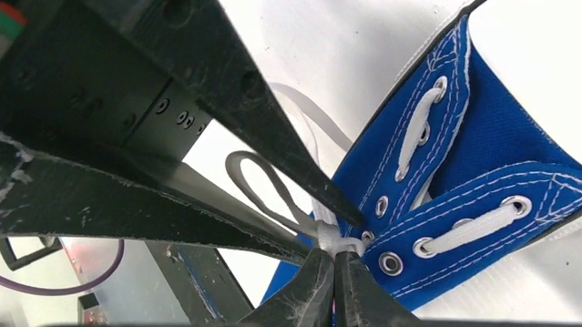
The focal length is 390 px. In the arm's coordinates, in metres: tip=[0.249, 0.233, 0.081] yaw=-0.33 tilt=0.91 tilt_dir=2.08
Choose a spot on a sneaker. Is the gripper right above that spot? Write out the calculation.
Sneaker: pixel (565, 89)
Going straight down, the gripper lands at: (369, 242)
Gap right in the image ≈ 0.061 m
Gap up in the image ≈ 0.062 m
Image right, in the arm's axes = (cos(yaw), sin(yaw)) = (cos(-0.33), sin(-0.33)) = (0.946, -0.324)
Image up, in the arm's axes = (-sin(yaw), cos(yaw)) = (0.324, 0.946)
Move = gap right × image right + gap up × image up = 0.061 × (0.946, -0.324) + 0.062 × (0.324, 0.946) = (0.078, 0.039) m
Goal = tip + move = (0.249, 0.233) + (0.078, 0.039) = (0.327, 0.272) m
Distance to move = √(0.078² + 0.039²) = 0.087 m
Lined up (within 0.02 m)? 0.087 ≥ 0.02, so no
